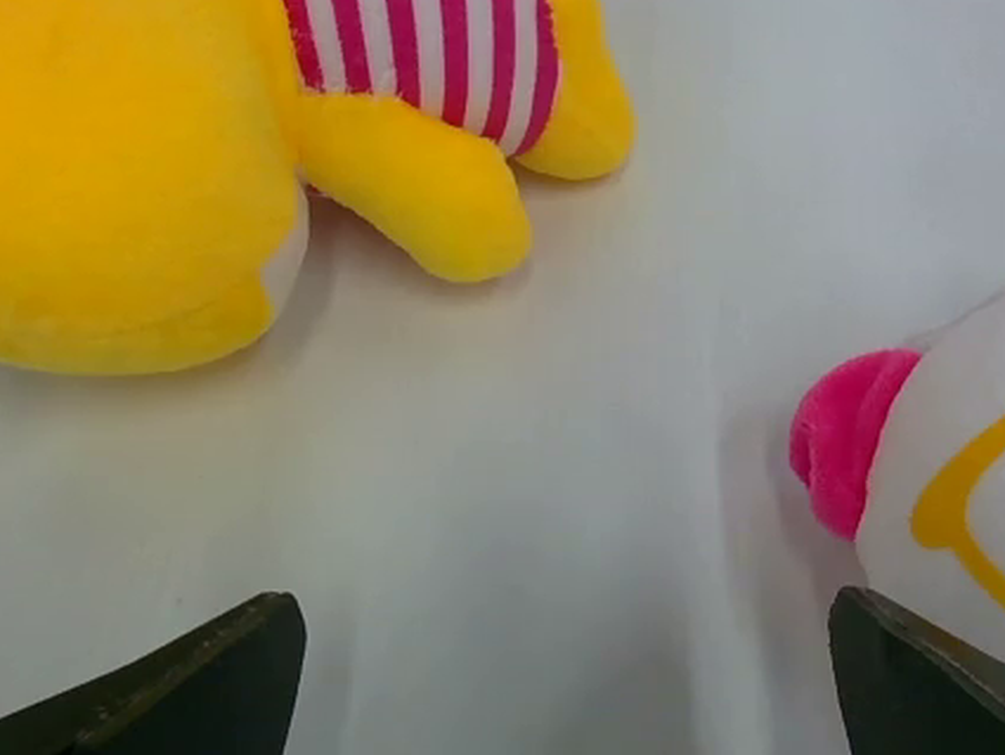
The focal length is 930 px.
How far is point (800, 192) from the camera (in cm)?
25.2
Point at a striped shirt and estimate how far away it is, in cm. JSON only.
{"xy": [426, 15], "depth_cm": 19.8}
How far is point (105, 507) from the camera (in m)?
0.214
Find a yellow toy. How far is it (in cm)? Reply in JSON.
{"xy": [5, 91], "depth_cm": 16.4}
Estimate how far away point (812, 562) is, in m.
0.204
